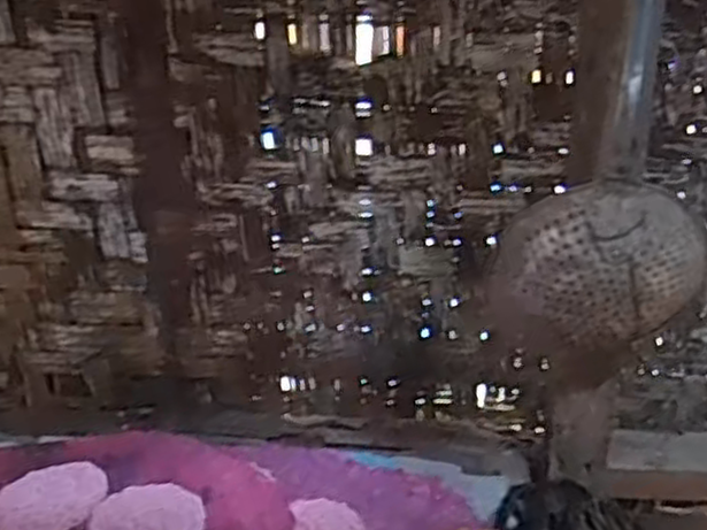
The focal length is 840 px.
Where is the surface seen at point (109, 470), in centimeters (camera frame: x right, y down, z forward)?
(-18.4, 16.1, 69.4)

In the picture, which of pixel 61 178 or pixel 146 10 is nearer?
pixel 146 10

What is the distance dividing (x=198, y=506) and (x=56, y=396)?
1.252ft

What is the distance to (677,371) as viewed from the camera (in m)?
0.895

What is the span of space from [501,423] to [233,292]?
1.070ft

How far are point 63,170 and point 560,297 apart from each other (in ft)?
1.626

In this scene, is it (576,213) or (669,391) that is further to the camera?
(669,391)

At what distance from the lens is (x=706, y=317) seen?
0.863 meters

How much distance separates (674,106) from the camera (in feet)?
2.546

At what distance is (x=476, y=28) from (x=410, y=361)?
14.50 inches

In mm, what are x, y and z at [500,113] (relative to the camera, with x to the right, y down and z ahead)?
(141, -143, 783)

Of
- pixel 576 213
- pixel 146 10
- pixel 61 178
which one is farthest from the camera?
pixel 61 178

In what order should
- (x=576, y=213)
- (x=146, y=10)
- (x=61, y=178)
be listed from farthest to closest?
(x=61, y=178) → (x=146, y=10) → (x=576, y=213)

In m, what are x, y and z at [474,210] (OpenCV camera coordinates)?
(0.123, -0.054, 0.829)

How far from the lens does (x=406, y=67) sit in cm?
76.9

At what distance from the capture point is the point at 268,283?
0.893 meters

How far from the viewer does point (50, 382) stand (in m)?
0.967

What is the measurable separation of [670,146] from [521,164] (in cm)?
14.9

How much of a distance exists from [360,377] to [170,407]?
210 millimetres

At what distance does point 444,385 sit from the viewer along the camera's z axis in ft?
3.073

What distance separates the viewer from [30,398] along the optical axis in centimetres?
97.8

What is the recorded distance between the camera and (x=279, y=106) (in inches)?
31.23

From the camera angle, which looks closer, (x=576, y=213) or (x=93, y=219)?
(x=576, y=213)
